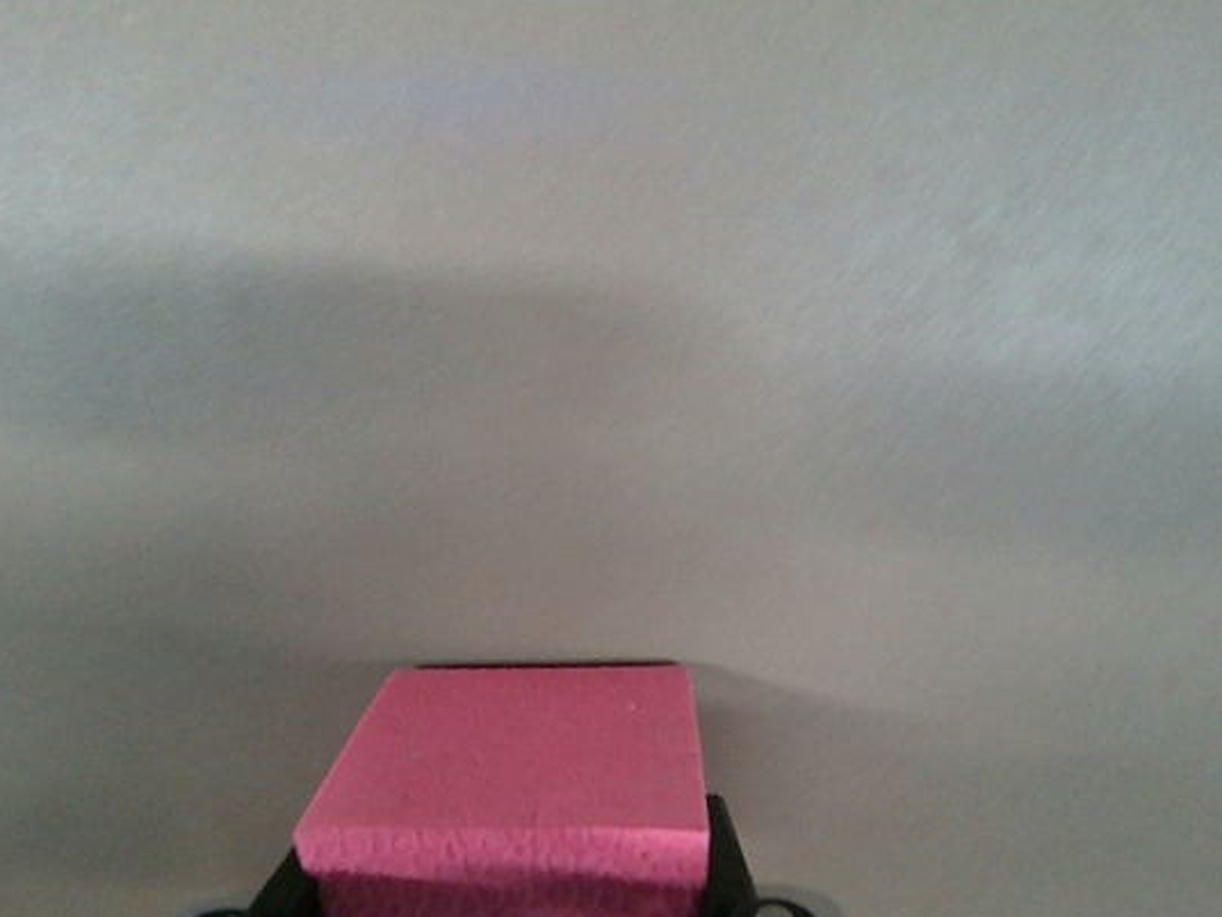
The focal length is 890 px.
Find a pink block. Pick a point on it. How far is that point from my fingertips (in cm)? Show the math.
Where the fingertips would meet: at (524, 831), depth ≈ 16.4 cm
Pink block: at (502, 836), depth ≈ 11.9 cm
Forward = object depth − fingertip depth = 11.9 − 16.4 = -4.5 cm
Right of the fingertips ≈ 0.0 cm
Down from the fingertips ≈ -1.6 cm
Total distance = √(forward² + right² + down²) = √((-4.5)² + 0.0² + (-1.6)²) = 4.8 cm
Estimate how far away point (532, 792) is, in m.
0.129
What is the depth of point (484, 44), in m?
0.157
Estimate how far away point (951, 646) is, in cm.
17.3
